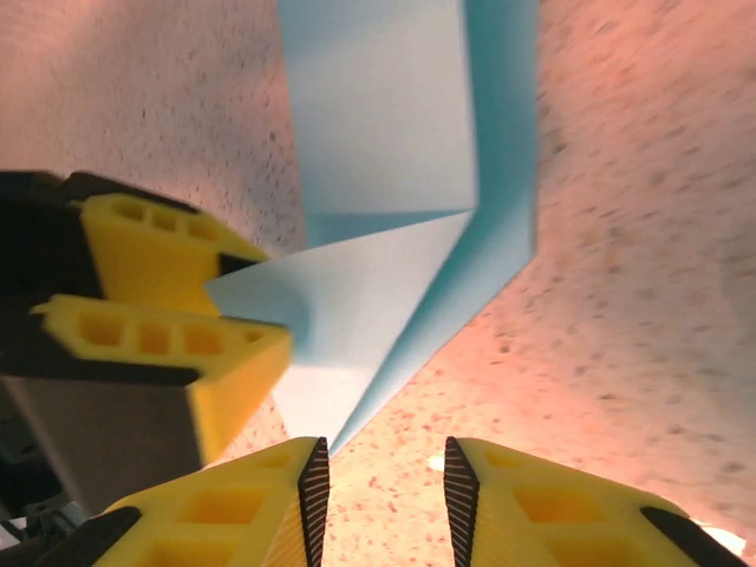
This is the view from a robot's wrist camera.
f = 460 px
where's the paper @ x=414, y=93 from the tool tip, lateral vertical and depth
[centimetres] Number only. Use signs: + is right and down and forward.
(1.0, -6.2, 10.2)

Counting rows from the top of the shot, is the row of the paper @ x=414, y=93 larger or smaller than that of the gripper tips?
smaller

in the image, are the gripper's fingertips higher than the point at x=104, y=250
no

